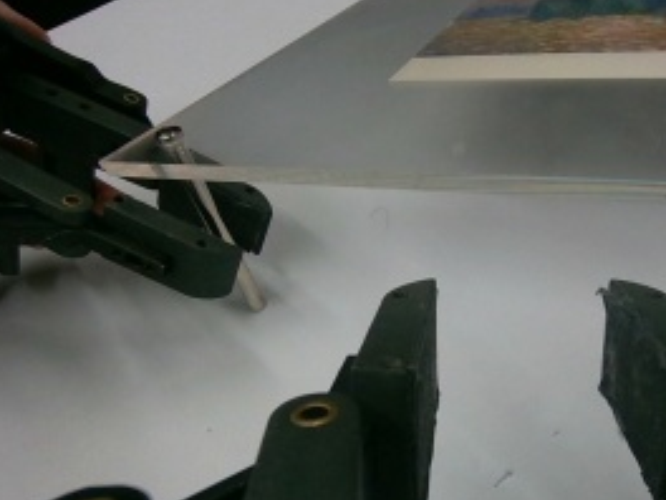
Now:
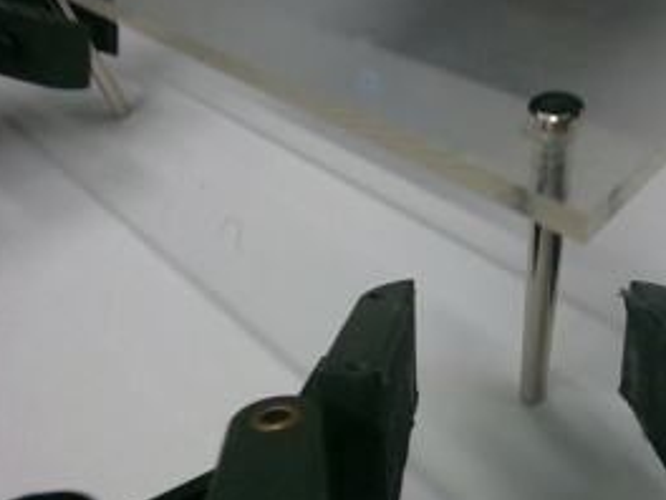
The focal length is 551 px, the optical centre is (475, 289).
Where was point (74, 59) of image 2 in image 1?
moved
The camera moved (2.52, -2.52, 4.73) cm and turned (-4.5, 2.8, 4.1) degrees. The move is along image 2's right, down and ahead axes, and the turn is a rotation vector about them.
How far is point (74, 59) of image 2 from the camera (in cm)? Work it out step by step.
Match in image 1: it moved, so can't triangulate
Depth ≈ 18.3 cm
